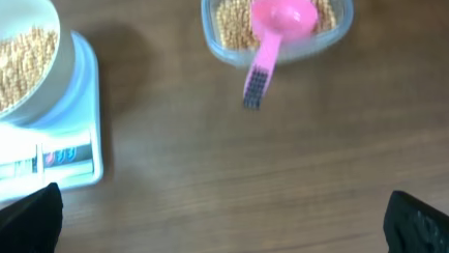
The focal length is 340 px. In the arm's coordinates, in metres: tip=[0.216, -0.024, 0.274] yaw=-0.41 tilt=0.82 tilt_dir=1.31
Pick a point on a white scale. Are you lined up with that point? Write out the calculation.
White scale: at (45, 151)
Where the gripper would land if lowered vertically: (265, 213)
Error right in the image ≈ -0.267 m
Error up in the image ≈ 0.067 m
Image right, in the arm's axes = (cos(yaw), sin(yaw)) = (cos(-0.41), sin(-0.41)) = (0.917, -0.399)
Image up, in the arm's axes = (-sin(yaw), cos(yaw)) = (0.399, 0.917)
Move = error right × image right + error up × image up = -0.267 × (0.917, -0.399) + 0.067 × (0.399, 0.917) = (-0.218, 0.168) m
New position = tip + move = (0.216, -0.024) + (-0.218, 0.168) = (-0.002, 0.144) m
Length of the move = √((-0.218)² + 0.168²) = 0.275 m
Lined up (within 0.02 m)? 0.275 ≥ 0.02, so no
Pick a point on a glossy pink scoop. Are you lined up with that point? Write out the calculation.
Glossy pink scoop: at (283, 10)
Where the gripper would land if lowered vertically: (265, 213)
Error right in the image ≈ 0.032 m
Error up in the image ≈ 0.225 m
Image right, in the arm's axes = (cos(yaw), sin(yaw)) = (cos(-0.41), sin(-0.41)) = (0.917, -0.399)
Image up, in the arm's axes = (-sin(yaw), cos(yaw)) = (0.399, 0.917)
Move = error right × image right + error up × image up = 0.032 × (0.917, -0.399) + 0.225 × (0.399, 0.917) = (0.119, 0.194) m
New position = tip + move = (0.216, -0.024) + (0.119, 0.194) = (0.335, 0.170) m
Length of the move = √(0.119² + 0.194²) = 0.228 m
Lined up (within 0.02 m)? 0.228 ≥ 0.02, so no
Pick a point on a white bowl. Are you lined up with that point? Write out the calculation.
White bowl: at (15, 8)
Where the gripper would land if lowered vertically: (265, 213)
Error right in the image ≈ -0.307 m
Error up in the image ≈ 0.239 m
Image right, in the arm's axes = (cos(yaw), sin(yaw)) = (cos(-0.41), sin(-0.41)) = (0.917, -0.399)
Image up, in the arm's axes = (-sin(yaw), cos(yaw)) = (0.399, 0.917)
Move = error right × image right + error up × image up = -0.307 × (0.917, -0.399) + 0.239 × (0.399, 0.917) = (-0.186, 0.342) m
New position = tip + move = (0.216, -0.024) + (-0.186, 0.342) = (0.030, 0.318) m
Length of the move = √((-0.186)² + 0.342²) = 0.389 m
Lined up (within 0.02 m)? 0.389 ≥ 0.02, so no
